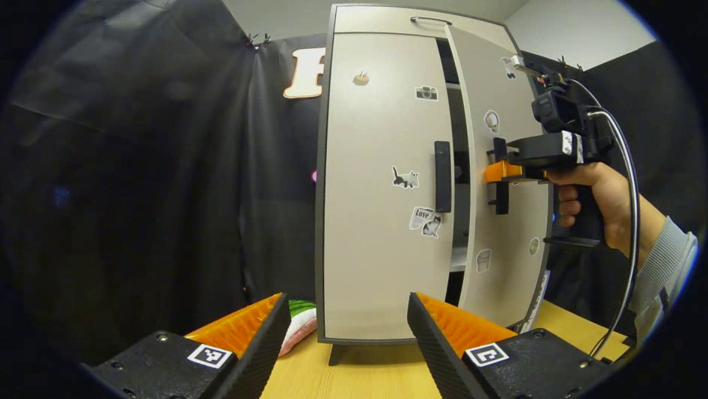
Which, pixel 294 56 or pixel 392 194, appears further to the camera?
pixel 294 56

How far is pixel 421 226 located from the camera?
432mm

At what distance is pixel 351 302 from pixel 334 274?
80mm

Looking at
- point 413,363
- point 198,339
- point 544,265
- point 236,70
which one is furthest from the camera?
point 236,70

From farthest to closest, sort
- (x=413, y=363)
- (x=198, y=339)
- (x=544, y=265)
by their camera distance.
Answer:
1. (x=413, y=363)
2. (x=544, y=265)
3. (x=198, y=339)

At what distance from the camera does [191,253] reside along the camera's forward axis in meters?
0.568

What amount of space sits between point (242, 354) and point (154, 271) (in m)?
0.557

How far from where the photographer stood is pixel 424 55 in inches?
16.86

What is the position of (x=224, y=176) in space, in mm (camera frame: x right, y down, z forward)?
(-454, -87, 759)

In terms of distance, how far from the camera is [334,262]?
440mm

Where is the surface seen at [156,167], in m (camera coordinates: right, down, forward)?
(-0.465, -0.081, 0.421)

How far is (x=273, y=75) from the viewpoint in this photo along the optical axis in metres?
0.851

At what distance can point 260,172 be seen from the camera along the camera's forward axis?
0.860 m

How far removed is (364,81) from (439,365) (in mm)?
501

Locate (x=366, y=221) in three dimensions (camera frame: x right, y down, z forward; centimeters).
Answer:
(2.3, 4.5, 43.5)

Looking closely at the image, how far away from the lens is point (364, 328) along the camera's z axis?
456 millimetres

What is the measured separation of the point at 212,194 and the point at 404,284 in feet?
2.112

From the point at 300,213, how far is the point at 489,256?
68.1cm

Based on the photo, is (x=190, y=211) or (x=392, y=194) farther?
(x=190, y=211)

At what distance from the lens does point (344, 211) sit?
17.12 inches

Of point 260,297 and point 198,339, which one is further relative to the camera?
point 260,297

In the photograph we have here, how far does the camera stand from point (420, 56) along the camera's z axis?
429mm

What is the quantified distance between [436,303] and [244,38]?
1127mm
